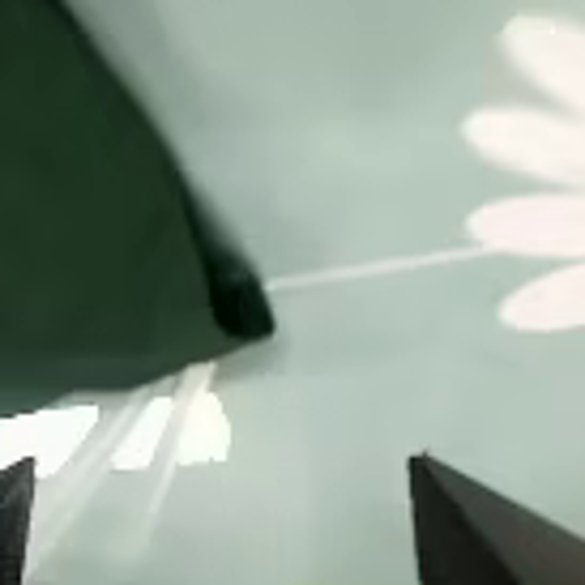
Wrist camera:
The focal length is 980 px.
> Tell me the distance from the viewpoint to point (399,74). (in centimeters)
20.3
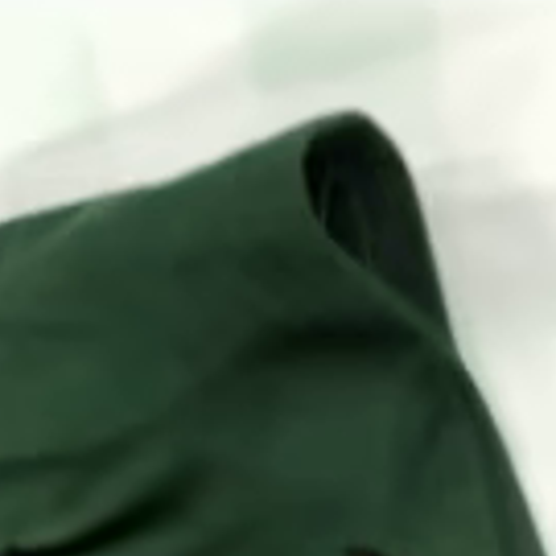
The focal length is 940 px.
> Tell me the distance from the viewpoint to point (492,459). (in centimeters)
19.4
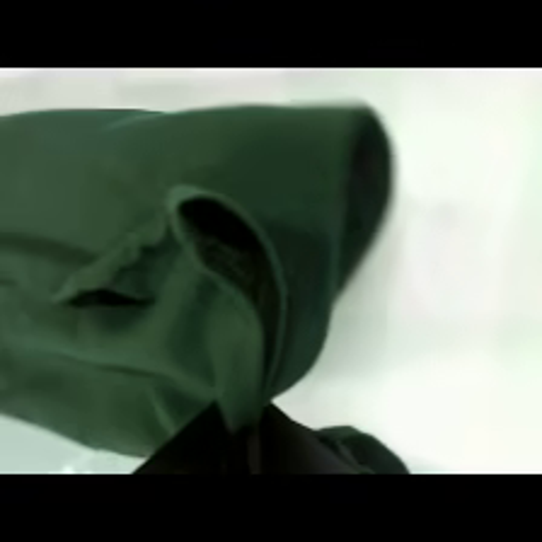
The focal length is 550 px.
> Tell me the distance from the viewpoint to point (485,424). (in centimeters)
22.2
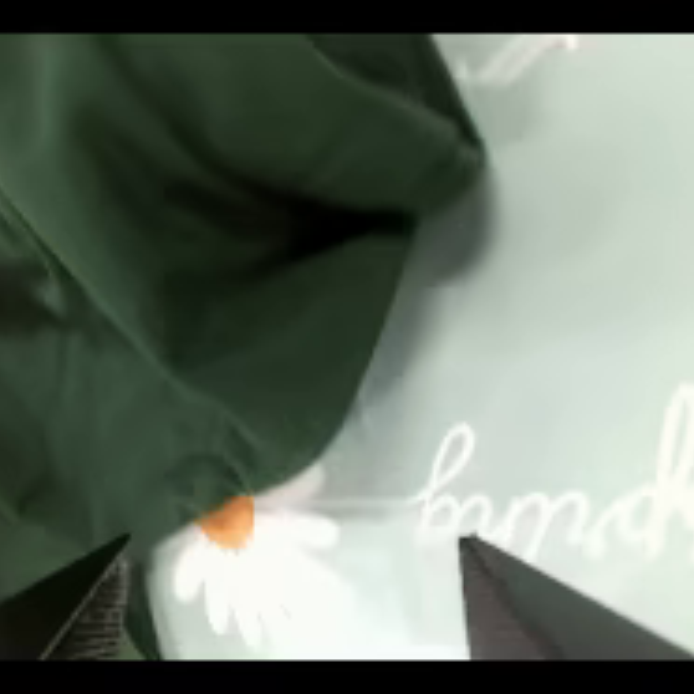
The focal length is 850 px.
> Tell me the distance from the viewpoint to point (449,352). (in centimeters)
24.8
